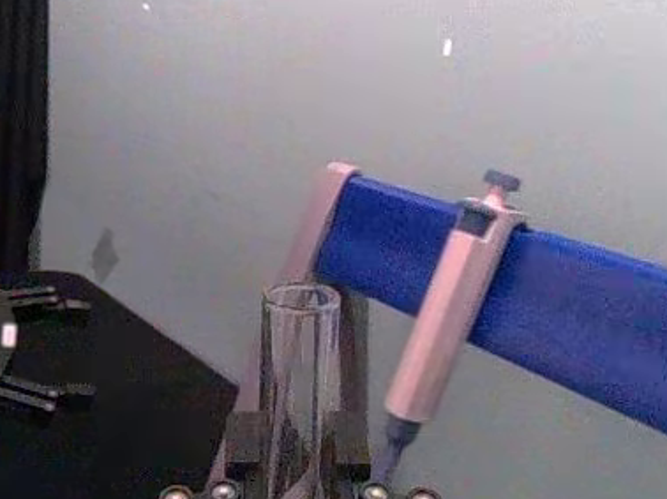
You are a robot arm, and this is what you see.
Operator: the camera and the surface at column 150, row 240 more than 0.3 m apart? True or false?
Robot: true
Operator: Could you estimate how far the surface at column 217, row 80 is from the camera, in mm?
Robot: 712 mm
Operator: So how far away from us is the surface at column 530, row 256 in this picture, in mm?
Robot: 365 mm
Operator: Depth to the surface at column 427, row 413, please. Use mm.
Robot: 367 mm
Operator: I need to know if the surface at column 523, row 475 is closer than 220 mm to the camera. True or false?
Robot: false
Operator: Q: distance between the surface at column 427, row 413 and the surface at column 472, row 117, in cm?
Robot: 23.7 cm
